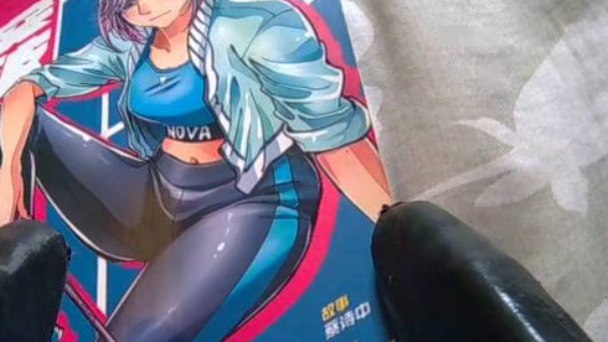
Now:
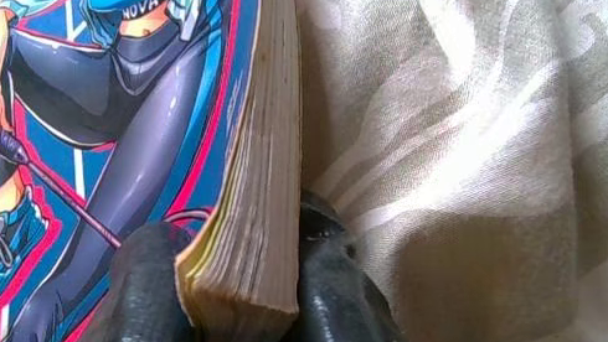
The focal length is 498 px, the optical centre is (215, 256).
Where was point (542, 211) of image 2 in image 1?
out of view
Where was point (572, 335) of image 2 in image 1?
out of view
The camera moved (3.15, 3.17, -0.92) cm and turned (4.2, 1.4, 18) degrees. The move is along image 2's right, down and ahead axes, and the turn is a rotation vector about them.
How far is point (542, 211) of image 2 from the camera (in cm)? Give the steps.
Same point in image 1: out of view, so can't triangulate
Depth ≈ 8.1 cm
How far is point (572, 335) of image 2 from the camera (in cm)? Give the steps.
Same point in image 1: out of view, so can't triangulate
Depth ≈ 8.0 cm
